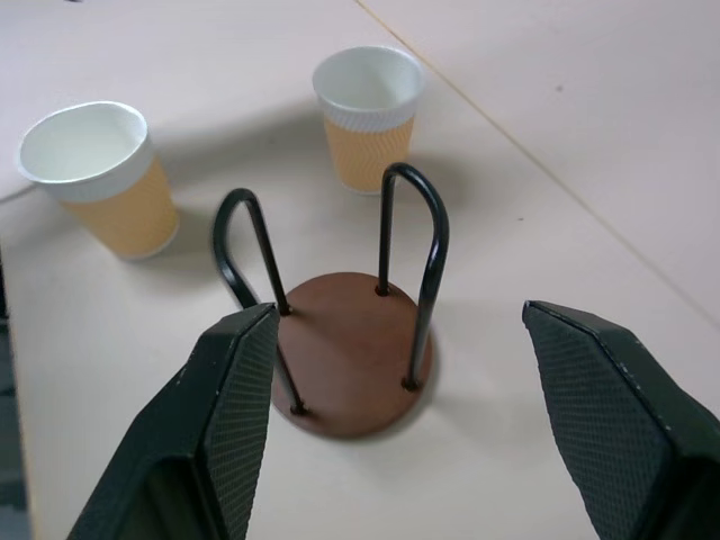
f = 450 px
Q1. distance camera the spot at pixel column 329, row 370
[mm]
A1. 258 millimeters

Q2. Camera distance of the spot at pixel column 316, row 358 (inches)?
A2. 10.4 inches

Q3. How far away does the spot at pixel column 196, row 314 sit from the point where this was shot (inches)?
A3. 11.5 inches

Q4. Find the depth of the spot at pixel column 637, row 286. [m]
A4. 0.298 meters

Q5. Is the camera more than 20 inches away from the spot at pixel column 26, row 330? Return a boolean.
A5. false

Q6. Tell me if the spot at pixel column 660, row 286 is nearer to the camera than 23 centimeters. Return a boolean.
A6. false

